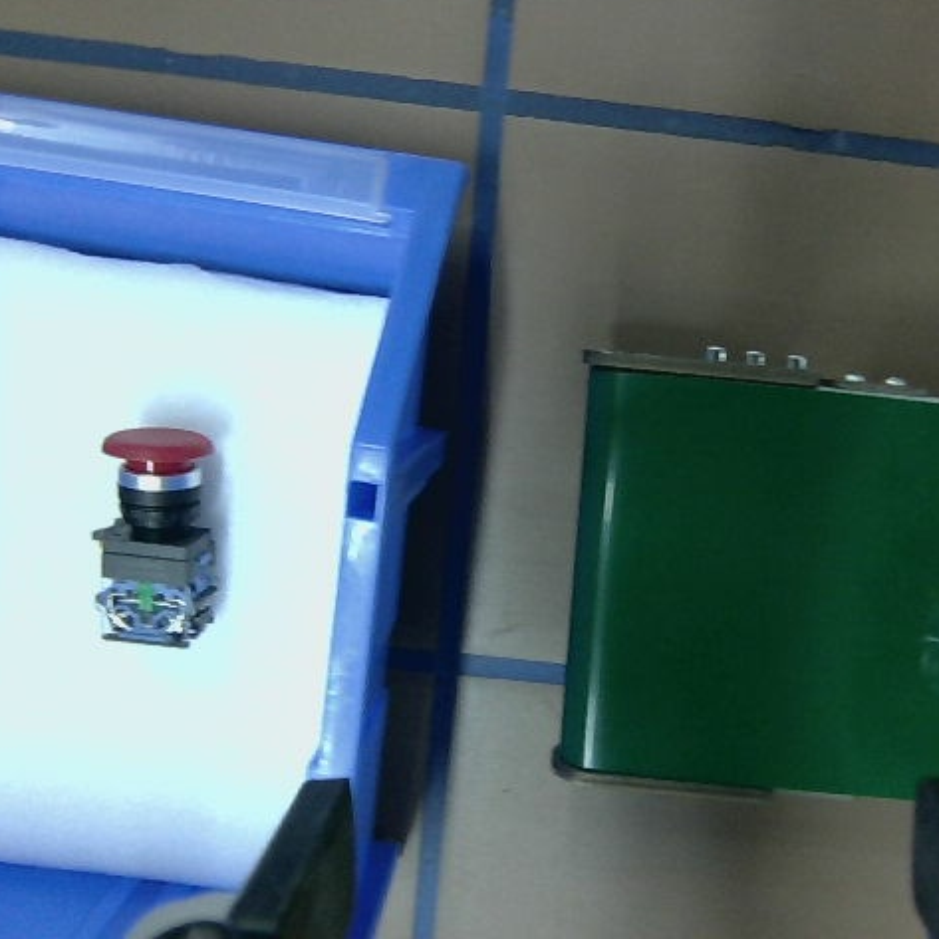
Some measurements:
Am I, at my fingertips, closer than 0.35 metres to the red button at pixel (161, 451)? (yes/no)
yes

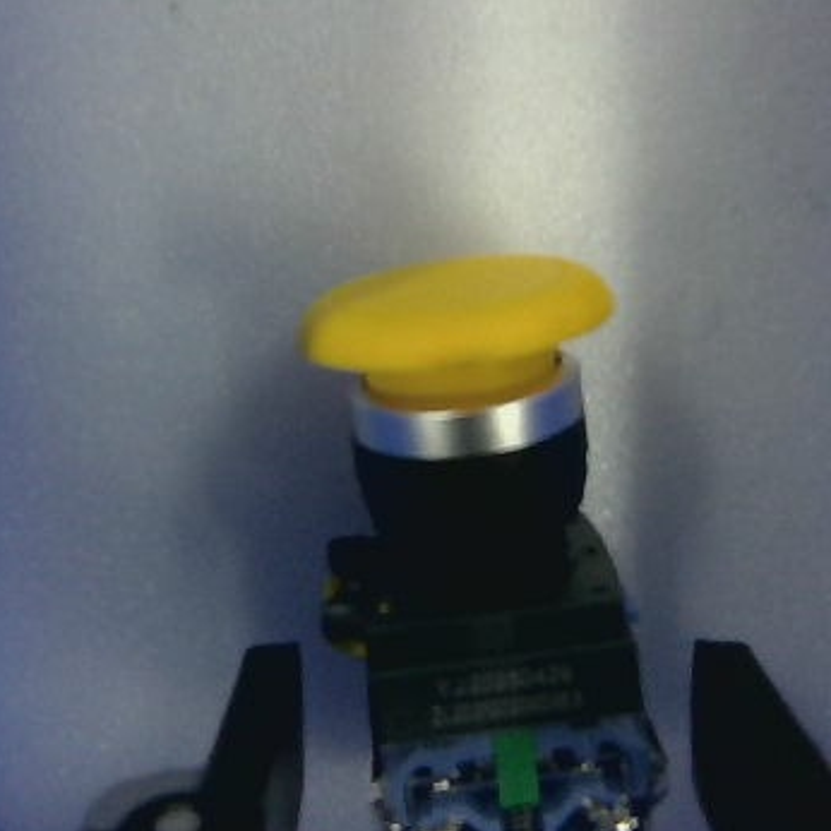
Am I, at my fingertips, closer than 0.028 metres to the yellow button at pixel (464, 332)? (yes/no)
no

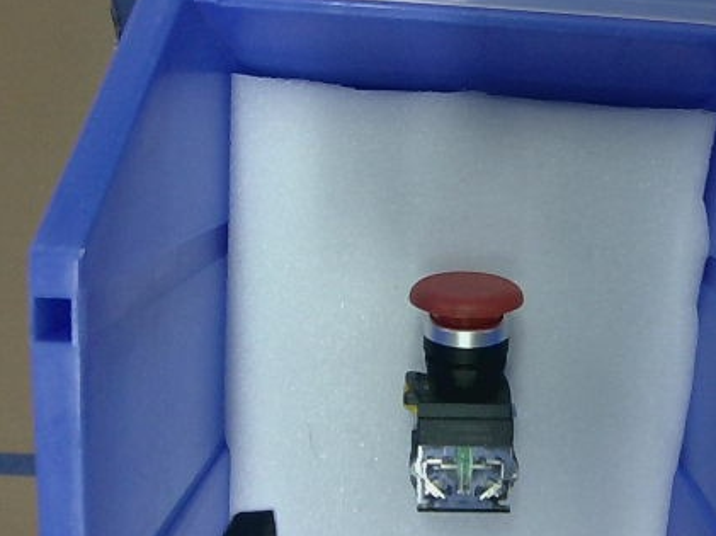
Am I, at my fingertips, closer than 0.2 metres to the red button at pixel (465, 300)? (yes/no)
yes

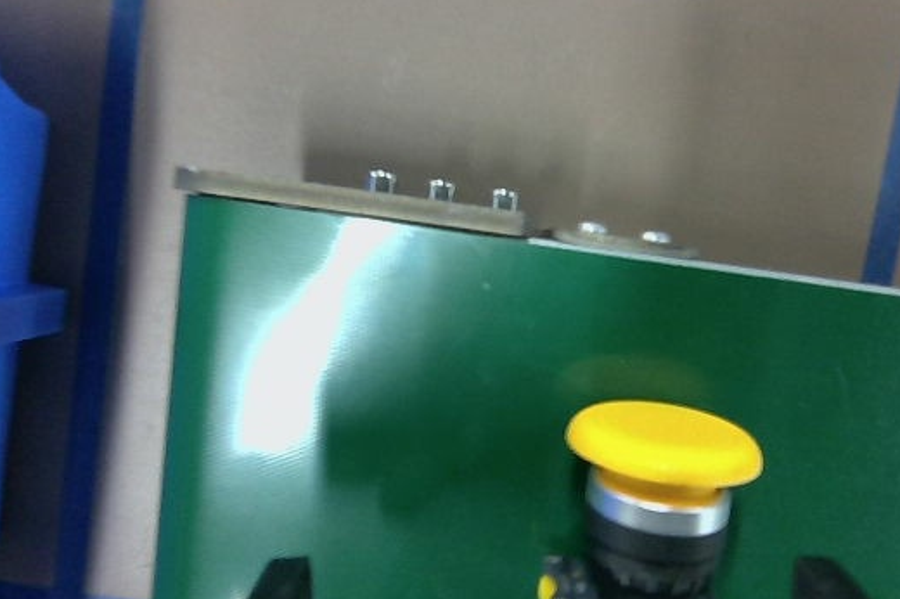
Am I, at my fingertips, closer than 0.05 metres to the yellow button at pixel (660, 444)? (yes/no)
yes

